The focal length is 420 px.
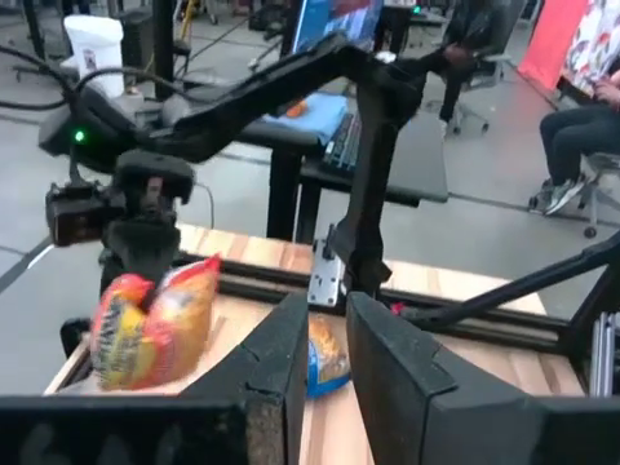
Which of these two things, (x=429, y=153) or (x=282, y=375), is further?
(x=429, y=153)

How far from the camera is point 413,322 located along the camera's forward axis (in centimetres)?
70.9

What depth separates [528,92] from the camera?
5.191 metres

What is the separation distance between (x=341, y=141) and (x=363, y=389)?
991 millimetres

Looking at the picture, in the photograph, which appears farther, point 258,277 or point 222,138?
point 258,277

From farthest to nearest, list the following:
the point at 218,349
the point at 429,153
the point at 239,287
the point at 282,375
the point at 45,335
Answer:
1. the point at 45,335
2. the point at 429,153
3. the point at 239,287
4. the point at 218,349
5. the point at 282,375

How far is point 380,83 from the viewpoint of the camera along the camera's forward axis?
1.513 ft

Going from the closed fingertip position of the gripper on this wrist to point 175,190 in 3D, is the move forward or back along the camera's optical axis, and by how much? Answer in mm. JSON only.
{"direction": "forward", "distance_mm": 252}

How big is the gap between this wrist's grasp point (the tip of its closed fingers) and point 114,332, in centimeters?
25.0

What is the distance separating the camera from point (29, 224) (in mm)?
2160

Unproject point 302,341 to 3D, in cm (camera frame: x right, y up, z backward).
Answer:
(-0.1, -2.1, -8.2)

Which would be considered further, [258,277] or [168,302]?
[258,277]

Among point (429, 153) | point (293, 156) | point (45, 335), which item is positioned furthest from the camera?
point (45, 335)

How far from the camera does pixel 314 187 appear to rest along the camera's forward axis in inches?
41.97

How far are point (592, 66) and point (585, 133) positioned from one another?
2639 millimetres

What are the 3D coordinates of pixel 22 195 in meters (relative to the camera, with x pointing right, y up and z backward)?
(-1.689, 0.217, -2.364)

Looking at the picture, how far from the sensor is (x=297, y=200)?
111.0 centimetres

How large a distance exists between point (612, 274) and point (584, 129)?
2432 millimetres

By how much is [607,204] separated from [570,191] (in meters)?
0.332

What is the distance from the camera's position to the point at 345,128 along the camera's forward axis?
3.548ft

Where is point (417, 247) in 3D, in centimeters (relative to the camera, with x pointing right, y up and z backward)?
(59.8, -8.3, -236.3)

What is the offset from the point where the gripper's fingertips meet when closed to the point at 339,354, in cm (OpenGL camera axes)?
(3.7, -15.7, -50.0)

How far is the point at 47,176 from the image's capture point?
2.562 metres

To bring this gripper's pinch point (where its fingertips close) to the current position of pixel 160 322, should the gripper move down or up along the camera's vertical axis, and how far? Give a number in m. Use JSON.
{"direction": "down", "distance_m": 0.048}

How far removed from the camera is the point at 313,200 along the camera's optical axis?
1114mm

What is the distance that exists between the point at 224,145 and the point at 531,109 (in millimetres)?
5105

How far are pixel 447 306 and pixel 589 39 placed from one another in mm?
5246
